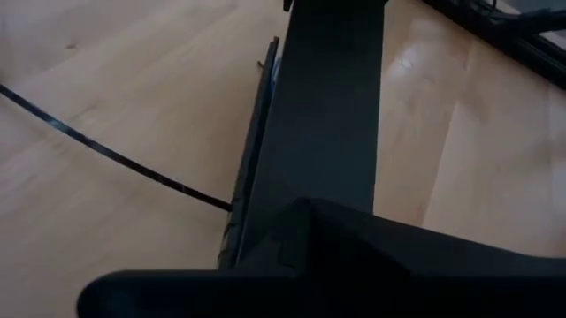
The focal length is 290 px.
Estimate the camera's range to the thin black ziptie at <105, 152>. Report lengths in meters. Approximately 0.189 m.
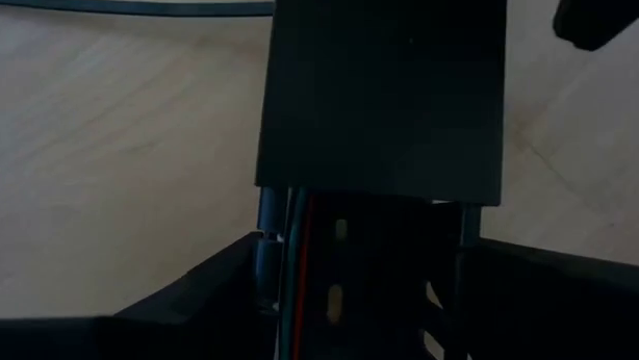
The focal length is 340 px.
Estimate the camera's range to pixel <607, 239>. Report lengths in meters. Approximately 0.122 m.
